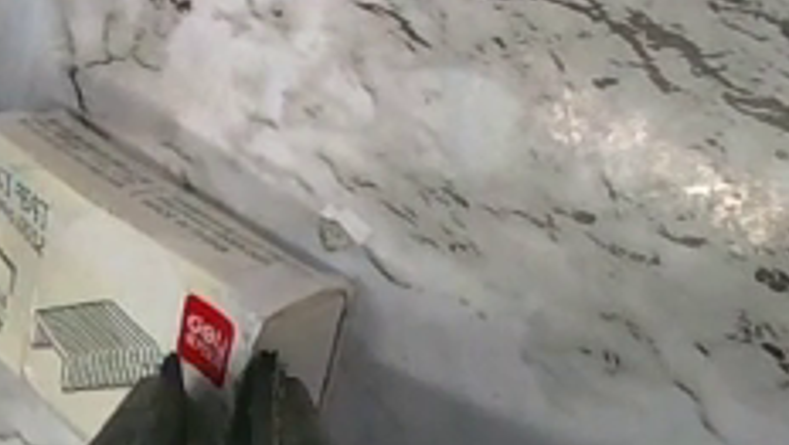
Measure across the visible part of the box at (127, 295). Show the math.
True span: about 3.2 cm
Edges: (59, 406), (191, 192)
Apparent span = sqrt((191 - 59)^2 + (406 - 192)^2) = 251 px
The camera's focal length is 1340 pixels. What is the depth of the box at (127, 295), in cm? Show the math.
Distance from the camera = focal length * true span / apparent span = 1340 * 3.2 / 251 = 17.1 cm
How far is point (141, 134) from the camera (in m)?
0.173
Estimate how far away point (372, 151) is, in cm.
14.7
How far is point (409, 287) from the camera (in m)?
0.146
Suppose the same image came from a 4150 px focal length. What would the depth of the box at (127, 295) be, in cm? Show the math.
Distance from the camera = focal length * true span / apparent span = 4150 * 3.2 / 251 = 52.9 cm
